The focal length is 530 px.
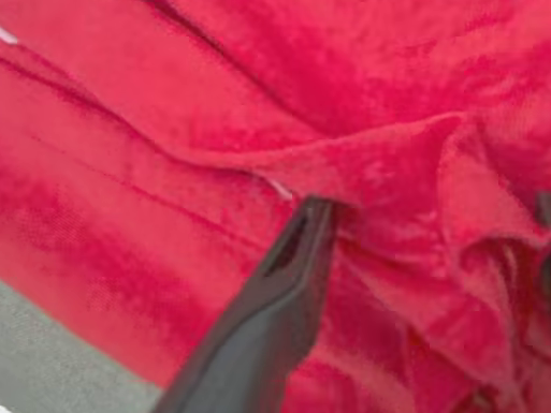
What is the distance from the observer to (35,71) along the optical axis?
149 mm

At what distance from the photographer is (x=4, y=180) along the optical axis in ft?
0.520

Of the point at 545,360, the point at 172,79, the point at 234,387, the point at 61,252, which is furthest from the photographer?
the point at 61,252

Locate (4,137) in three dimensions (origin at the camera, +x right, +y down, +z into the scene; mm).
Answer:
(-69, -19, 161)

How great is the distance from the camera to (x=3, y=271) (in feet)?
0.521

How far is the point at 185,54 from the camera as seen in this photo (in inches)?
4.96

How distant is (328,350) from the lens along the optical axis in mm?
120

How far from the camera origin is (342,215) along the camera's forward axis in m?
0.108

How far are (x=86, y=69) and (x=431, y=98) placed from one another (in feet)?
0.265

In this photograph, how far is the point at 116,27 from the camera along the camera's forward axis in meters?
0.132

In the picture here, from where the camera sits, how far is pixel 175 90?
127mm

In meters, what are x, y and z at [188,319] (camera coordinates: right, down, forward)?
(-0.020, 0.027, 0.137)

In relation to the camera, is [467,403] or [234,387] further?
[467,403]

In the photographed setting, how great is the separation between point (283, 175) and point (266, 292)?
0.032 metres

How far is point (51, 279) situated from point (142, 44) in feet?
0.209

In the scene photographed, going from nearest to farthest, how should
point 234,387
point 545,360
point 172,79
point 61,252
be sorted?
point 234,387, point 545,360, point 172,79, point 61,252

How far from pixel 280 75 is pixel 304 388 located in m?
0.071

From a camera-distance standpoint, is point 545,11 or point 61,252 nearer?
point 545,11

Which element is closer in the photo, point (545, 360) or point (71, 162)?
point (545, 360)

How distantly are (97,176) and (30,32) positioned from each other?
3.7 centimetres

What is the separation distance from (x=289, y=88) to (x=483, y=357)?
7.0cm

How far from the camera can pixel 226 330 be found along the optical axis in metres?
0.080

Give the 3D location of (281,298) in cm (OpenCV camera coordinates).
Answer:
(0.1, 1.4, 8.4)
